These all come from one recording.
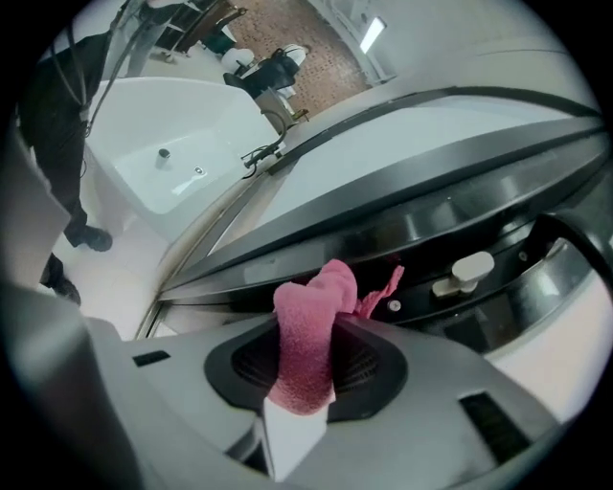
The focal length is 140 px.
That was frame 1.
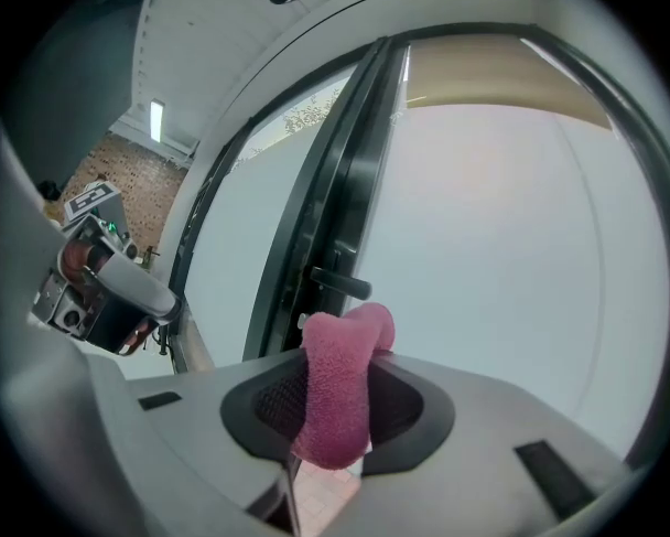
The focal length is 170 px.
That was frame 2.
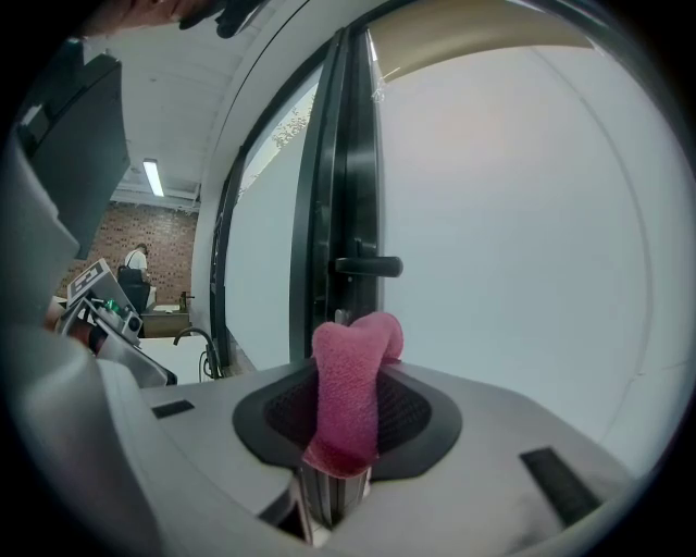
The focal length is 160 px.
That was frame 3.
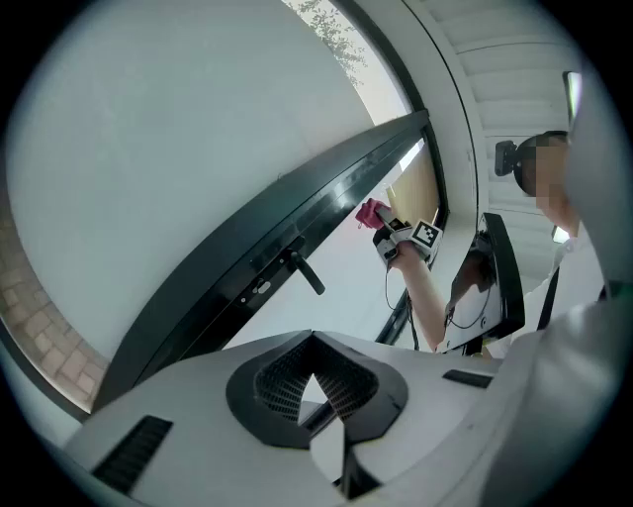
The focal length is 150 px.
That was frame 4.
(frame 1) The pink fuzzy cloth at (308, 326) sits 8.6 centimeters from the camera.
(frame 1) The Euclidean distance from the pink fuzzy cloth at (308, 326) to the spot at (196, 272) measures 26.7 centimeters.
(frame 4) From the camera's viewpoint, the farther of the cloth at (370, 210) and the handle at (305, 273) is the cloth.
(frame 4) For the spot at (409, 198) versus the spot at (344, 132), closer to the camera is the spot at (344, 132).
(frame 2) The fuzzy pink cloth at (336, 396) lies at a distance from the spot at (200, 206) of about 177.8 centimeters.
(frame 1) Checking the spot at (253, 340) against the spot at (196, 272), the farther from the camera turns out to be the spot at (196, 272).
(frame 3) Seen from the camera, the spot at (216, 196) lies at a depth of 175.6 centimeters.
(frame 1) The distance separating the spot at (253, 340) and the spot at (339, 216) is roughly 11.1 centimeters.
